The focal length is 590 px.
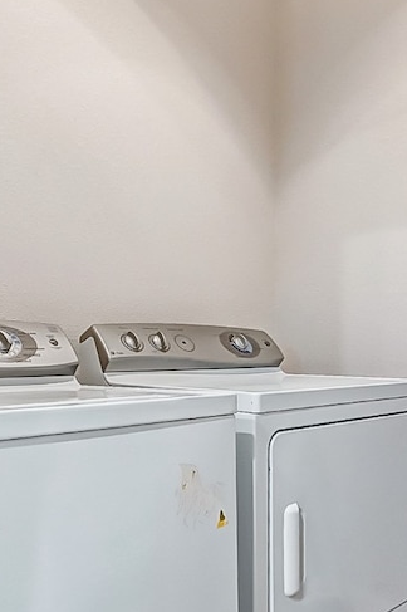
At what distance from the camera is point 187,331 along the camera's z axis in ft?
5.25

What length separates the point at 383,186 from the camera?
192cm

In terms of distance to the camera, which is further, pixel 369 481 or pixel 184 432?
pixel 369 481

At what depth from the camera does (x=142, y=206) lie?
1750 mm

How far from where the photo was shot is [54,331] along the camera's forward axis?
1313 mm

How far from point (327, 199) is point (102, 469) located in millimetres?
1551

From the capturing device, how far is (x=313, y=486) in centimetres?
110

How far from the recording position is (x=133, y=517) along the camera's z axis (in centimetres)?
77

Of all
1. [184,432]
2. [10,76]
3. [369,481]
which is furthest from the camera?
[10,76]

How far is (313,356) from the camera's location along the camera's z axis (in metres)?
2.08

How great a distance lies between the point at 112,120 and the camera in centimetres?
168

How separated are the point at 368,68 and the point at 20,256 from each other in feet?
4.25

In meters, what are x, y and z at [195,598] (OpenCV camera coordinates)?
(-0.01, 0.43, 0.84)

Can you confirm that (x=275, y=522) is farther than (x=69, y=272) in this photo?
No

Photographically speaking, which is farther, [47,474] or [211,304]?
[211,304]

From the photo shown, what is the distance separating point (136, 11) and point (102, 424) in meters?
1.42

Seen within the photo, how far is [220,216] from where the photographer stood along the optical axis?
2000mm

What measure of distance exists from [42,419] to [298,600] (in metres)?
0.65

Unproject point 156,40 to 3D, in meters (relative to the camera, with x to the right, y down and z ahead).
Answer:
(-0.14, -0.78, 1.81)

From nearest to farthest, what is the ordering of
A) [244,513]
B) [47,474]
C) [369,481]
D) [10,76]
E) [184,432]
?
[47,474]
[184,432]
[244,513]
[369,481]
[10,76]

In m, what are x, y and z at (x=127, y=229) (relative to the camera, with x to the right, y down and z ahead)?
(-0.22, -0.21, 1.71)

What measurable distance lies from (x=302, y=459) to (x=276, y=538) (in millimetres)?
149

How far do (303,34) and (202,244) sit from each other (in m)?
0.89
